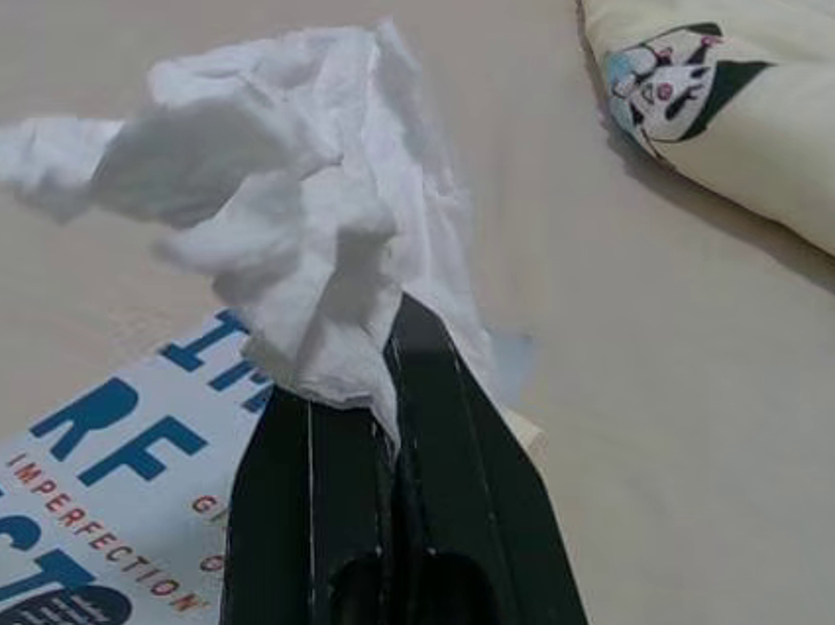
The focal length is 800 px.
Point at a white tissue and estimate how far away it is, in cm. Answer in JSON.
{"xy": [289, 154], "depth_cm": 7.5}
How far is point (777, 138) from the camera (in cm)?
39.3
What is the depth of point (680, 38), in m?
0.497
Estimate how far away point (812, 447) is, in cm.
31.0
